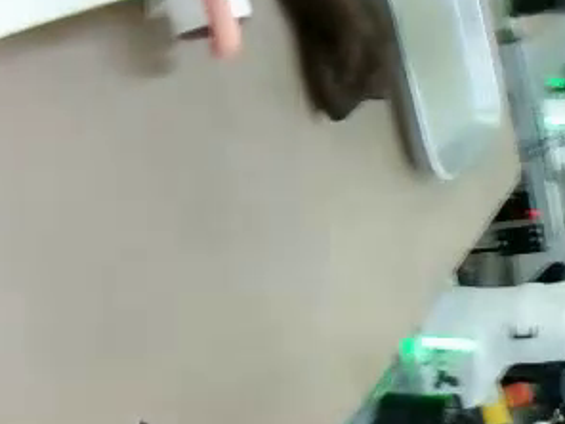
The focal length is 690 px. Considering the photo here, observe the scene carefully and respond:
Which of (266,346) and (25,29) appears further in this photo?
(266,346)

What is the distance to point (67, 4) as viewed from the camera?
293 millimetres

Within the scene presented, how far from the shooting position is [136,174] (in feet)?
1.230

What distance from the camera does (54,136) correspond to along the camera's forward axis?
329 mm

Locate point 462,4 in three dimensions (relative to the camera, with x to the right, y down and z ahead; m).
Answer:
(0.242, -0.279, 0.882)

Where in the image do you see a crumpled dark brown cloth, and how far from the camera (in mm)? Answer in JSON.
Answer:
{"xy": [331, 14], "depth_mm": 520}

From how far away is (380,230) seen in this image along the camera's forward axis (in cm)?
61.6

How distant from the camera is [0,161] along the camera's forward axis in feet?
0.989

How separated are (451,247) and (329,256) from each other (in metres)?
0.271

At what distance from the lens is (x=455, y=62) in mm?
839

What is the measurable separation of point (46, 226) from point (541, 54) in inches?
82.71

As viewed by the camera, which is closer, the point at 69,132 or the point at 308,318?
the point at 69,132

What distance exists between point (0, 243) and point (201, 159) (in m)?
0.155

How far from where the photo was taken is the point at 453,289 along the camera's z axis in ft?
3.372

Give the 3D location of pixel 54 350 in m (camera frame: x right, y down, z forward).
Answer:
(-0.109, 0.066, 0.315)

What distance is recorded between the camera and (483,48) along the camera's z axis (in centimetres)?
90.6

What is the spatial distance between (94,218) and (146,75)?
93 mm

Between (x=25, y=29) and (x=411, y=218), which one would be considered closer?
(x=25, y=29)
